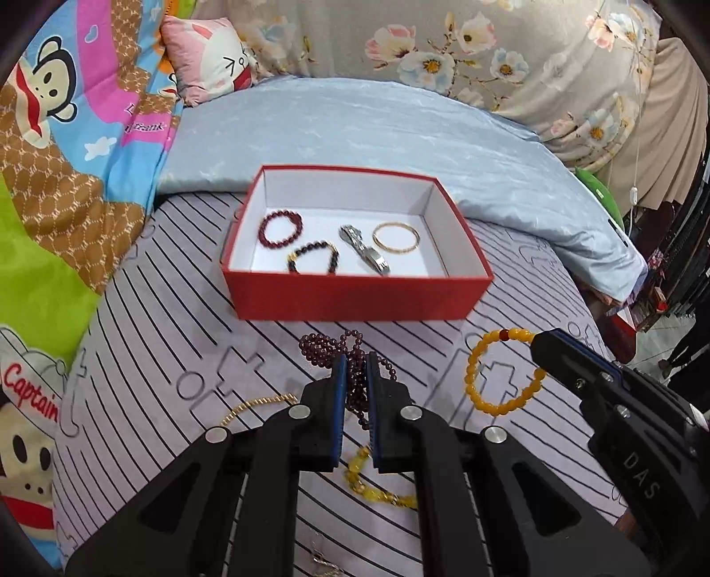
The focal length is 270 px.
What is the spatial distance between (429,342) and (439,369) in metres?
0.028

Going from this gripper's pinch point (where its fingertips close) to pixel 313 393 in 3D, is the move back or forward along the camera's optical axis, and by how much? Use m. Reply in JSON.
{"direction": "back", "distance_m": 0.039}

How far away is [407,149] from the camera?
0.461m

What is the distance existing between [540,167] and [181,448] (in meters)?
1.013

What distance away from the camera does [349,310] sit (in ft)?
0.761

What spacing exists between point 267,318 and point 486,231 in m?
0.336

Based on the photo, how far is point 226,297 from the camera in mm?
245

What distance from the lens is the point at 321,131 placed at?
0.457 metres

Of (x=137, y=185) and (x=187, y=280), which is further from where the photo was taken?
(x=137, y=185)

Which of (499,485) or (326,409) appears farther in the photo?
(326,409)

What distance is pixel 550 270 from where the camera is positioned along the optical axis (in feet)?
1.151

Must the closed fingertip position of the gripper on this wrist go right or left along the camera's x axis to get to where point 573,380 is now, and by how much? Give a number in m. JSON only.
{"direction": "right", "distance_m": 0.096}

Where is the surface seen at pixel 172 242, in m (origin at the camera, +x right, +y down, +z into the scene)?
(-0.225, -0.057, 0.279)

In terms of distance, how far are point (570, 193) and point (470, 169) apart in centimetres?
44.0

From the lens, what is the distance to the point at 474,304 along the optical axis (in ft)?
0.818

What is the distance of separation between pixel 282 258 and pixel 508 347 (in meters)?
0.260

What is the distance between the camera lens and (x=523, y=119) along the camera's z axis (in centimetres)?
83.6

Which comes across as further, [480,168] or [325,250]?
[480,168]

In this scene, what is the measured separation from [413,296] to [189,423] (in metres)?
0.211

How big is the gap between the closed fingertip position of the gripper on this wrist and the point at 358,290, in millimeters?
87

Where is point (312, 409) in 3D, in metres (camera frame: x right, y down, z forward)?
(-0.014, 0.039, 0.081)

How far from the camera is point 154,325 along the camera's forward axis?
0.208 m

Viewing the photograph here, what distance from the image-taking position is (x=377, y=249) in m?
0.317

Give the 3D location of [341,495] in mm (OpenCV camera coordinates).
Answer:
(-10, 148, 154)

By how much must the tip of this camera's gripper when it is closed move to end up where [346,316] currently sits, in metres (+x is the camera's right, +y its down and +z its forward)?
(-0.007, -0.010, 0.110)

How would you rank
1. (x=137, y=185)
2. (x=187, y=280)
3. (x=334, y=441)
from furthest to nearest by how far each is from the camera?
(x=137, y=185)
(x=187, y=280)
(x=334, y=441)

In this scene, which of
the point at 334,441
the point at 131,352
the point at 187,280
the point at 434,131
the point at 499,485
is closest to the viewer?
the point at 499,485
